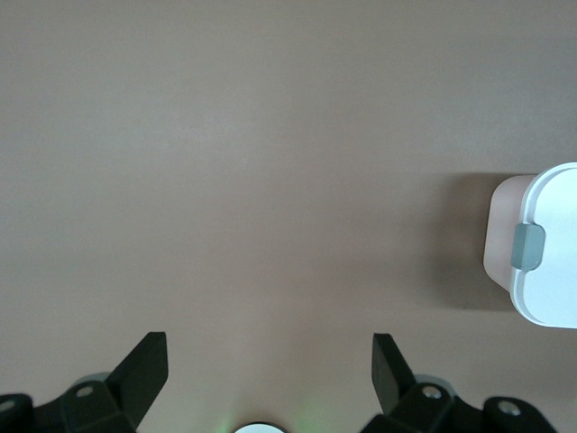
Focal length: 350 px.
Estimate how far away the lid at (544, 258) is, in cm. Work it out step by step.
Real size ≈ 22.1 cm
Opposite edges: (544, 172), (544, 325)
Size in pixels = 325 - 172 = 153 px
Depth = focal length × real size / size in pixels = 350 × 22.1 / 153 = 50.6 cm
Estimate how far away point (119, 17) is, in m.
0.600
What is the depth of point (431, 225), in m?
0.642
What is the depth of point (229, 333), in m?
0.683
